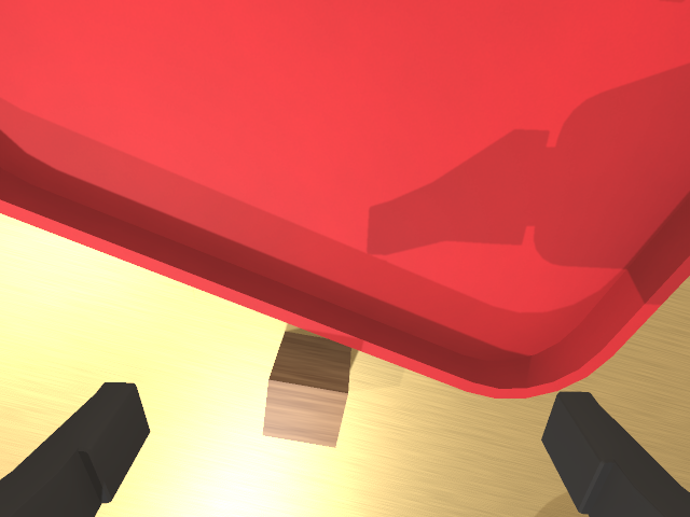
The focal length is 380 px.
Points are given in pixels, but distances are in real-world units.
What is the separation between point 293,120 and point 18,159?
0.113m

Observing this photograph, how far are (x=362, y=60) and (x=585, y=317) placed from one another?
0.466 ft

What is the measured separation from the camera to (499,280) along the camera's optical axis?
0.534 ft

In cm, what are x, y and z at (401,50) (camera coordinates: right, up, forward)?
(1.9, 7.0, 12.8)

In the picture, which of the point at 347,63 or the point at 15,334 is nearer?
the point at 347,63

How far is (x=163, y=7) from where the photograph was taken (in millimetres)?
127

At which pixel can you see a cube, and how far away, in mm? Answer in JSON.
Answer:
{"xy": [307, 390], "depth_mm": 156}

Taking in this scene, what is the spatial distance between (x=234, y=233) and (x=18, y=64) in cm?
9.6

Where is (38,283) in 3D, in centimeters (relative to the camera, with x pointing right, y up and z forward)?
(-14.6, -1.2, 18.1)

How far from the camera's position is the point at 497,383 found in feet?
0.549

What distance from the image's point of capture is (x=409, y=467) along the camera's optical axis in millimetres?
221

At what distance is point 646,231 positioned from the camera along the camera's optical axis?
0.150m

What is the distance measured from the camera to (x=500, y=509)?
0.232 metres

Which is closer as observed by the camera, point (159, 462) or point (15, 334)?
point (15, 334)

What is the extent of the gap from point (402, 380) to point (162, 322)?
123 millimetres

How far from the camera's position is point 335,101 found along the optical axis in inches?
5.37

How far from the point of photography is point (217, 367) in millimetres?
197
